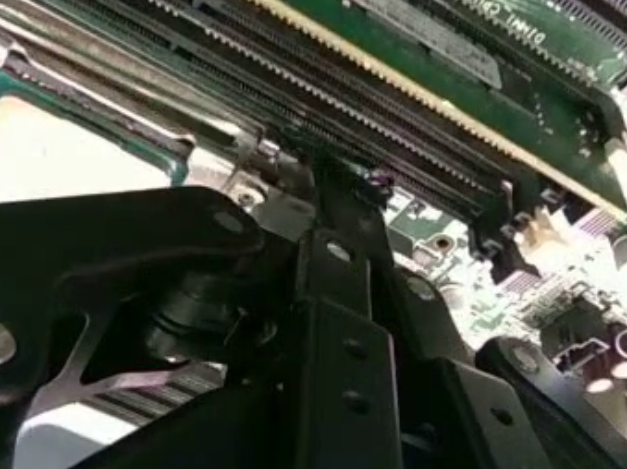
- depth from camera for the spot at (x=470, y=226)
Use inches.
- 6.0 in
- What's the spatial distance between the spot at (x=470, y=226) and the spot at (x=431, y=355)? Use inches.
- 2.1 in
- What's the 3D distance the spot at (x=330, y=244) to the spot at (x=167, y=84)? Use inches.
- 1.9 in
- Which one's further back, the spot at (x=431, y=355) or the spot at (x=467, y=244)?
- the spot at (x=467, y=244)
